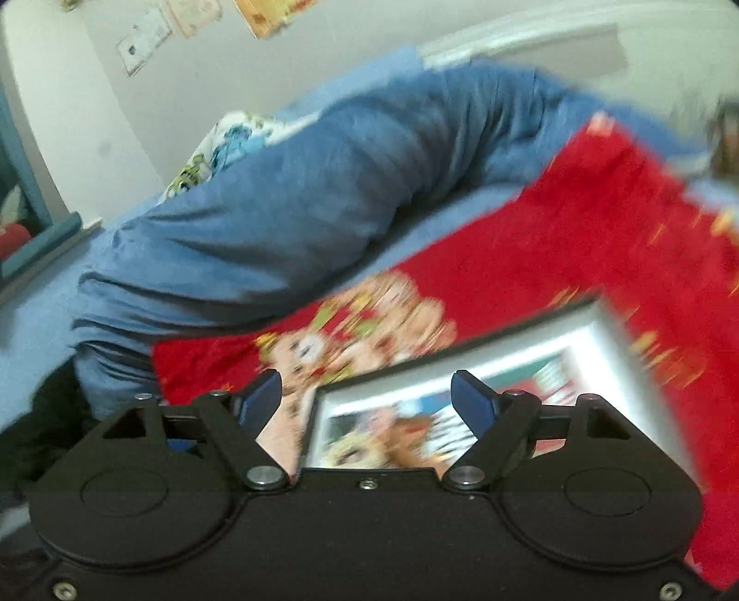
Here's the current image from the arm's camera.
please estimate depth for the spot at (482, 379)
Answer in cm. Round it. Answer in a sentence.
The camera sees the spot at (482, 379) at a depth of 31 cm.
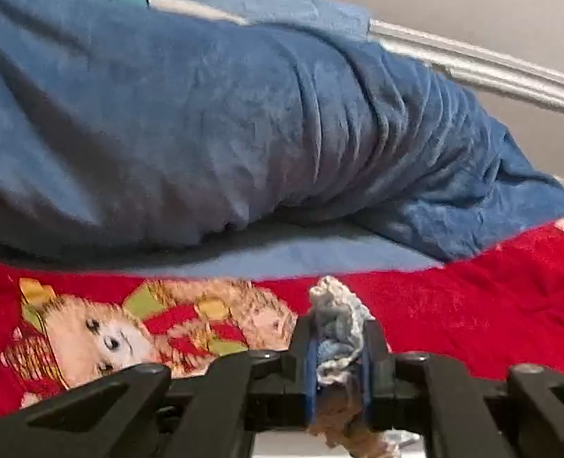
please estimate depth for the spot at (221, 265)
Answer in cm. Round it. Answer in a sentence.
The camera sees the spot at (221, 265) at a depth of 64 cm.
